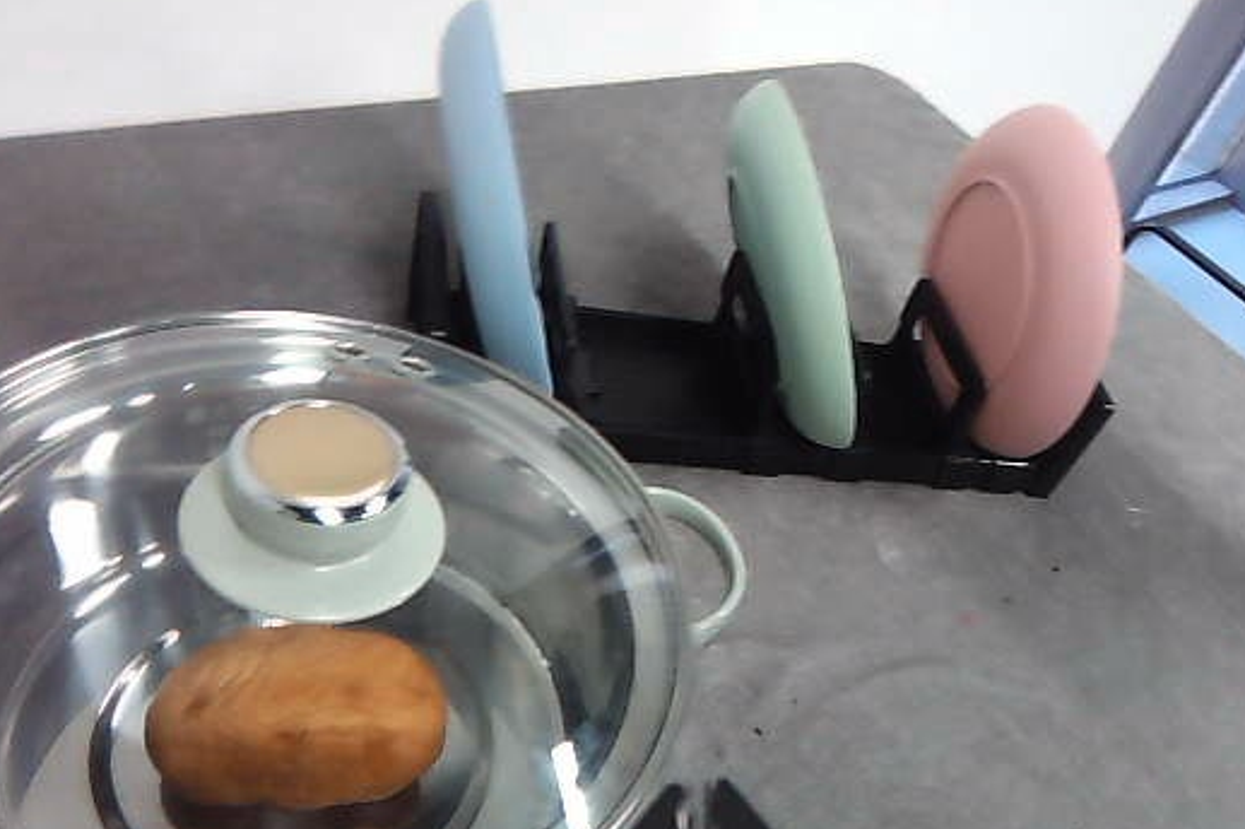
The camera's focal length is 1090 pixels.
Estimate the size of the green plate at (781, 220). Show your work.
Physical size ~ 19.5 cm
Edge pixels: (748, 93), (836, 446)
Size in pixels = sqrt((836 - 748)**2 + (446 - 93)**2) = 364 px
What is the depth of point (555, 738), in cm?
43.9
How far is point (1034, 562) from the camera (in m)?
0.68
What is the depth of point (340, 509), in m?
0.29
